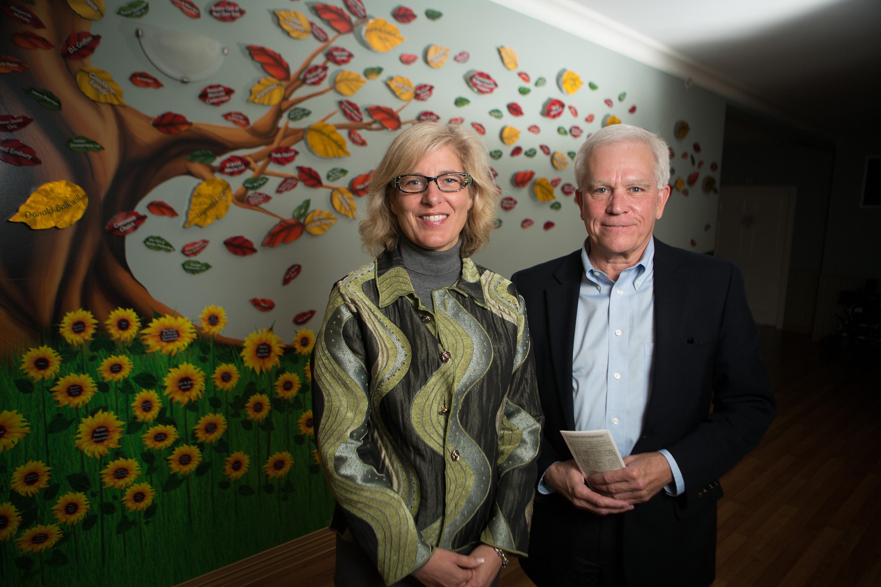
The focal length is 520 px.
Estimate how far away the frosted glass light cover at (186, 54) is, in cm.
190.1
